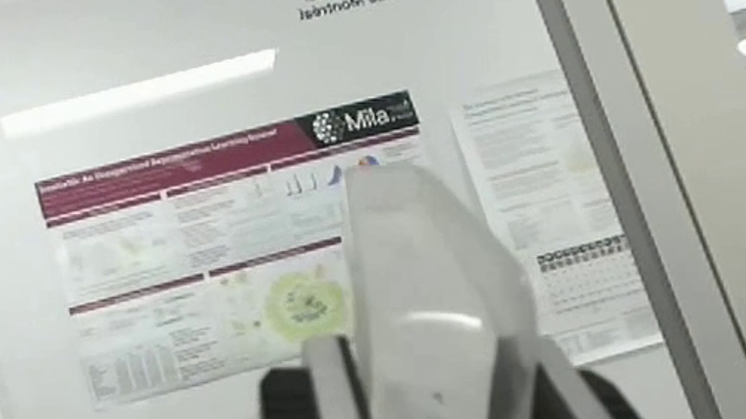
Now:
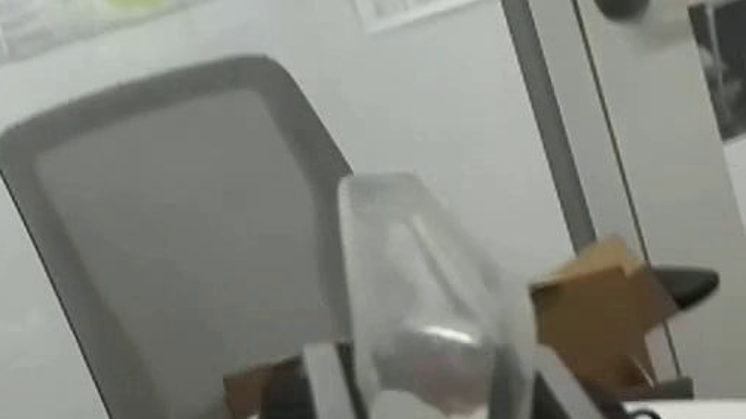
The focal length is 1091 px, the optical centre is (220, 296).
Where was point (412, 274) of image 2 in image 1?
moved
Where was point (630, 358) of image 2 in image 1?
out of view
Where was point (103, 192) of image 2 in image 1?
out of view
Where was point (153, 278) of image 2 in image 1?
out of view
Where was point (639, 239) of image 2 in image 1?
out of view
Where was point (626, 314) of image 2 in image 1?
out of view
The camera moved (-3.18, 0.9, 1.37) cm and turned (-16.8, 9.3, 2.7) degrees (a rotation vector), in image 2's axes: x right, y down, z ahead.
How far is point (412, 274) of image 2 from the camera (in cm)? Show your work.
Match in image 1: it moved, so can't triangulate
Estimated depth ≈ 17.1 cm
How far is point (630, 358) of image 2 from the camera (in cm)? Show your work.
Match in image 1: out of view, so can't triangulate
Estimated depth ≈ 116.7 cm
